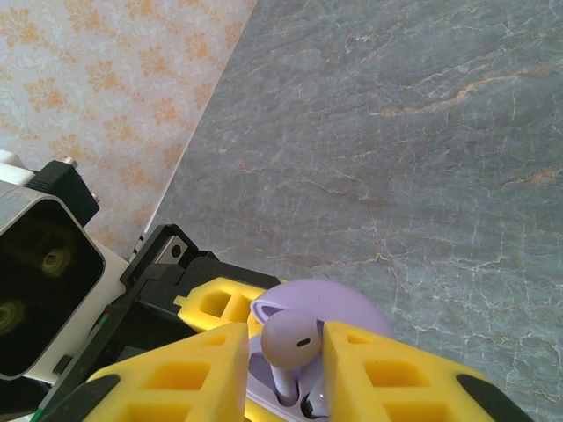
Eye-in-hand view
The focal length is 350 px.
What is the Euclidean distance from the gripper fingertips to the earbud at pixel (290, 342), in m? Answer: 0.004
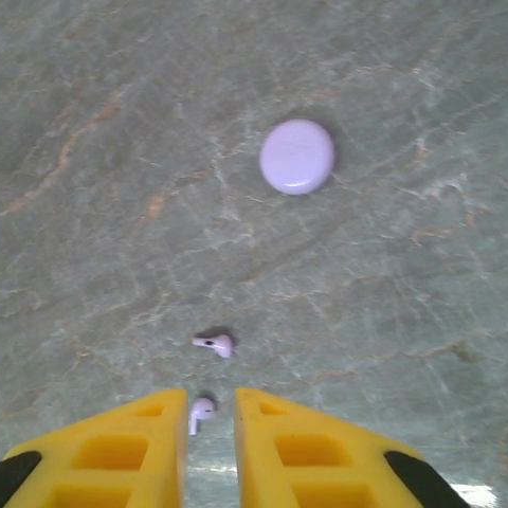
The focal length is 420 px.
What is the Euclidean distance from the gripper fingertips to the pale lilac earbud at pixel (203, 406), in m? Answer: 0.230
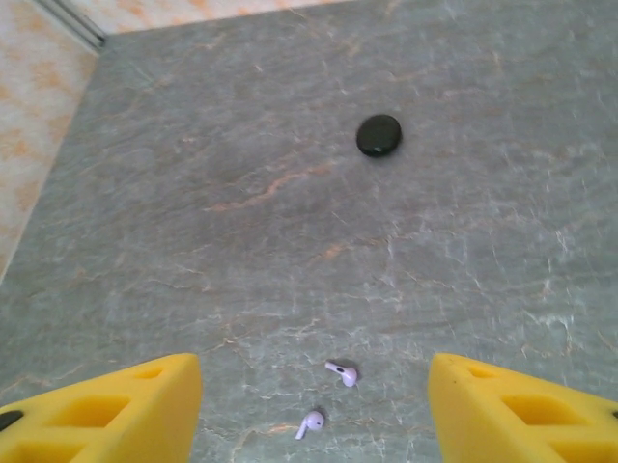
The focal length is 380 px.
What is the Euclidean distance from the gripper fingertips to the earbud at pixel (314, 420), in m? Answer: 0.288
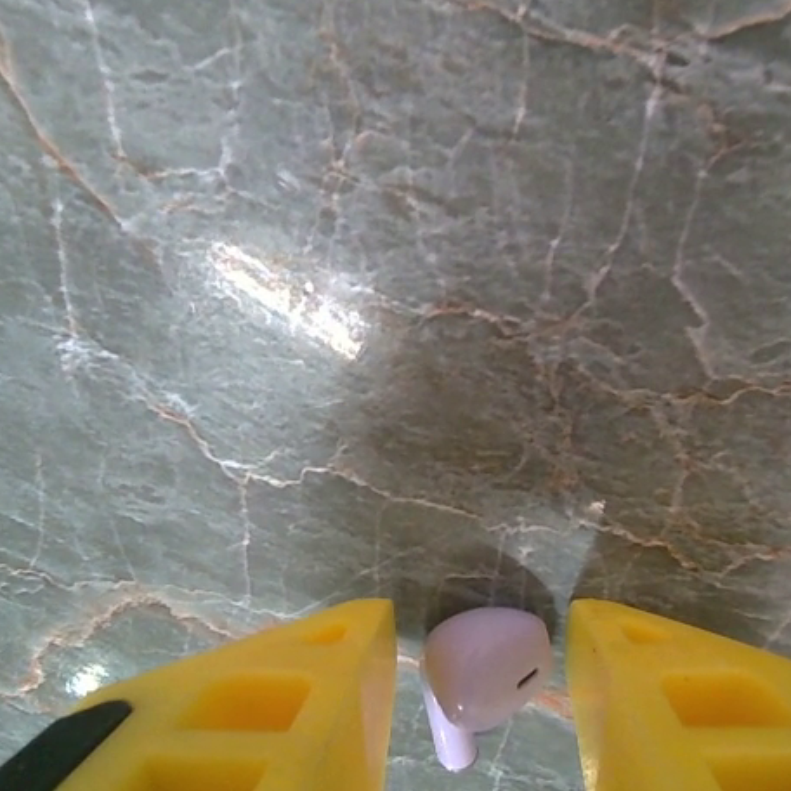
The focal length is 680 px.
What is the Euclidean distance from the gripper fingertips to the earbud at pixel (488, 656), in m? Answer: 0.007
